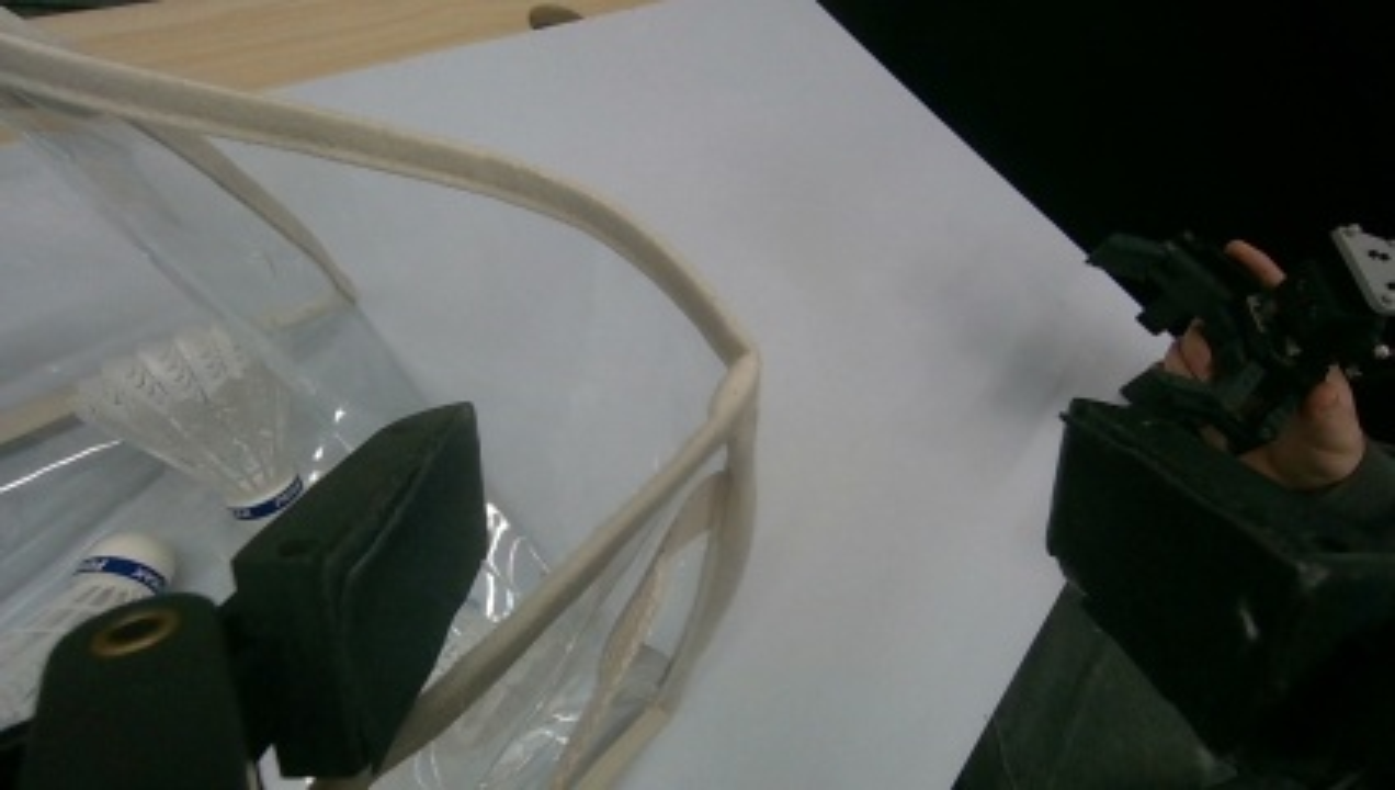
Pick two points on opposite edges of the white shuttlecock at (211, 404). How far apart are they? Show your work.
Physical span ≈ 4.7 cm
Edges: (173, 465), (245, 351)
Apparent span = sqrt((245 - 173)^2 + (465 - 351)^2) = 135 px
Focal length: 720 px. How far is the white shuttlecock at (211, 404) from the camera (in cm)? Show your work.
Depth = focal length * physical span / apparent span = 720 * 4.7 / 135 = 25.1 cm
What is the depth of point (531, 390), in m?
0.356
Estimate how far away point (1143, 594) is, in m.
0.079
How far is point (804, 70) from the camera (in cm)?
58.7
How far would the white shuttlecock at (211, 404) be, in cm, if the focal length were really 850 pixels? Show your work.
Depth = focal length * physical span / apparent span = 850 * 4.7 / 135 = 29.6 cm
